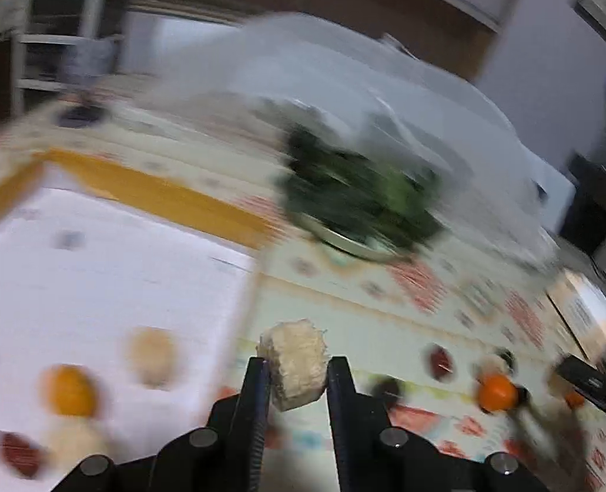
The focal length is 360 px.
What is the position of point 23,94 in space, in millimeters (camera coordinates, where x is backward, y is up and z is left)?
(-1083, 668, 1160)

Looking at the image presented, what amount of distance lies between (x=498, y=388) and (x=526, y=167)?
0.394 metres

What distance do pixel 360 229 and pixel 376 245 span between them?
0.034 m

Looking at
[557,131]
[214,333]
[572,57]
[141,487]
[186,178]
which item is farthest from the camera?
[557,131]

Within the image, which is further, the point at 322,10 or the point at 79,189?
the point at 322,10

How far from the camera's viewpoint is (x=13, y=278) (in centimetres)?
20.1

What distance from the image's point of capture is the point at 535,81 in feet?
3.973

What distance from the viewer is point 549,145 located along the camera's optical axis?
4.514 ft

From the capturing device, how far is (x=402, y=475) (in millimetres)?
60

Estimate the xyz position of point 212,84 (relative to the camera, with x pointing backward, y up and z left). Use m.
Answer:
(-0.462, 0.229, 0.125)

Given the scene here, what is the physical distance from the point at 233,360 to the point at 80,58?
0.424 meters

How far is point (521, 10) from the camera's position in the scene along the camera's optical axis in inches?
40.81

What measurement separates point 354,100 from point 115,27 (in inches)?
46.85

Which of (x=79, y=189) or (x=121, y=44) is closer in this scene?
(x=79, y=189)

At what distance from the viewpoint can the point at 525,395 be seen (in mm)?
264

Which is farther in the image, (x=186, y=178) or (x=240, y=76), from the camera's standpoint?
(x=240, y=76)

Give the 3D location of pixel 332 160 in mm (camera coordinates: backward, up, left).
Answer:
(-369, 89, -31)

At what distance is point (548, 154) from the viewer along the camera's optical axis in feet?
4.596

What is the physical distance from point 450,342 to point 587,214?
4.947 ft

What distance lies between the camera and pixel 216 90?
18.45 inches

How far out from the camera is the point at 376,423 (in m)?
0.082

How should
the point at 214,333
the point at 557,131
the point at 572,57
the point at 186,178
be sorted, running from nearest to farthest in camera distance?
the point at 214,333 → the point at 186,178 → the point at 572,57 → the point at 557,131

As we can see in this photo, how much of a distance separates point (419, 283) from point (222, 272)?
0.211 metres
